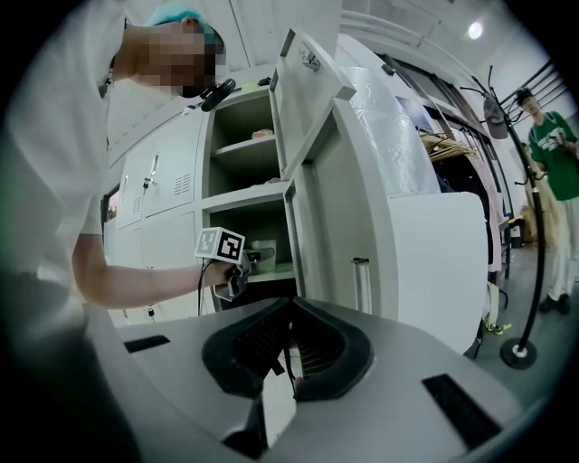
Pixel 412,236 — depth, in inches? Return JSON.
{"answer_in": 7.1}
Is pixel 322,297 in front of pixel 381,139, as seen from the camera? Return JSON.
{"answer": true}
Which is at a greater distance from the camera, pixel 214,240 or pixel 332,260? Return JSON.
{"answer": "pixel 214,240"}
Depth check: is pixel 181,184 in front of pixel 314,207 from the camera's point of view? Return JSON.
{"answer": false}
